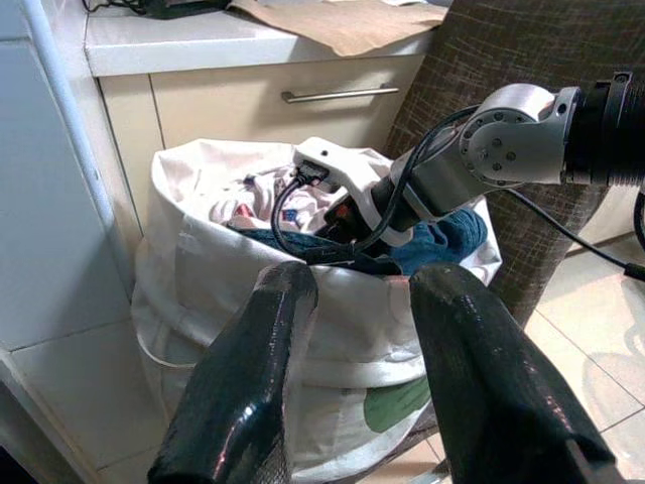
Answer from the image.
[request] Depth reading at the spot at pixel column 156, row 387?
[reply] 373 mm
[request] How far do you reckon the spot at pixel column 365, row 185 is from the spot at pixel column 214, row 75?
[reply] 351 mm
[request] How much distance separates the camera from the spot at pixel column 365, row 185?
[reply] 316 mm
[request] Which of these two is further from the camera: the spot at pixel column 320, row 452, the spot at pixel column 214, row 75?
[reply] the spot at pixel column 214, row 75
